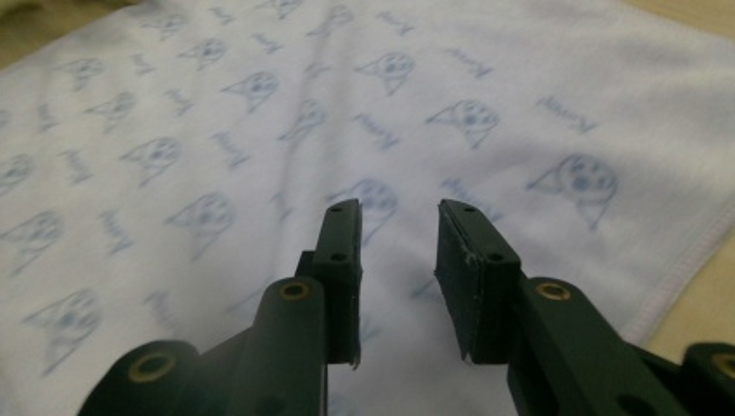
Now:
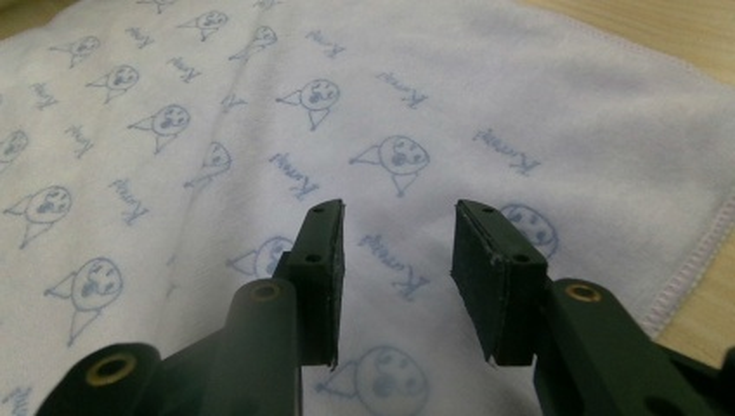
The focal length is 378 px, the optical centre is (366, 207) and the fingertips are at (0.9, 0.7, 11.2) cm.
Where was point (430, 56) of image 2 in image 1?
[493, 34]
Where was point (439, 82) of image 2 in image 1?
[503, 57]
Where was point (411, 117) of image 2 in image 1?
[479, 85]
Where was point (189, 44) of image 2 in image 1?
[269, 21]
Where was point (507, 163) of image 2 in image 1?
[568, 124]
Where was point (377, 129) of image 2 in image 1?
[449, 95]
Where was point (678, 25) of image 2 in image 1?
[726, 10]
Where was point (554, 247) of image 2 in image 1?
[613, 191]
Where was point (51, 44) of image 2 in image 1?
[142, 20]
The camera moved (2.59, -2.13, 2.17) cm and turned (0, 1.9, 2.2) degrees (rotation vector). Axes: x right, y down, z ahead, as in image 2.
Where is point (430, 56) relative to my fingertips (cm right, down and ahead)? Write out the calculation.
Same point in image 1: (493, 34)
Lens distortion: small
Corrected for the turn = (493, 34) rotated by (0, -1.9, -2.2) degrees = (473, 31)
Shift in x = 473 - 430 = 43 px
Pixels from centre = 473 - 366 = 107 px
Depth = (focal length * move right - pixels from centre * move ahead) / shift = (378 * 2.59 - 107 * 2.17) / 43 = (979.02 - 232.19) / 43 = 746.83 / 43 = 17.4 cm
Right of the camera = (x - centre x) * depth / focal length = (430 - 366) * 17.4 / 378 = 2.9 cm
Down from the camera = (y - centre y) * depth / focal length = (56 - 207) * 17.4 / 378 = -7.0 cm
Offset = (right, down, depth) - fingertips = (2.9, -7.0, 17.4) - (0.9, 0.7, 11.2) = (2.0, -7.7, 6.2) cm
Is that point where the fingertips would close? no
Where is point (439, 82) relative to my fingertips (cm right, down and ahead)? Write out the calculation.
Same point in image 1: (503, 57)
Lens distortion: small
Corrected for the turn = (503, 57) rotated by (0, -1.9, -2.2) degrees = (483, 54)
Shift in x = 483 - 439 = 44 px
Pixels from centre = 483 - 366 = 117 px
Depth = (focal length * move right - pixels from centre * move ahead) / shift = (378 * 2.59 - 117 * 2.17) / 44 = (979.02 - 253.89) / 44 = 725.13 / 44 = 16.5 cm
Right of the camera = (x - centre x) * depth / focal length = (439 - 366) * 16.5 / 378 = 3.2 cm
Down from the camera = (y - centre y) * depth / focal length = (82 - 207) * 16.5 / 378 = -5.5 cm
Offset = (right, down, depth) - fingertips = (3.2, -5.5, 16.5) - (0.9, 0.7, 11.2) = (2.3, -6.2, 5.3) cm
Is that point where the fingertips would close? no
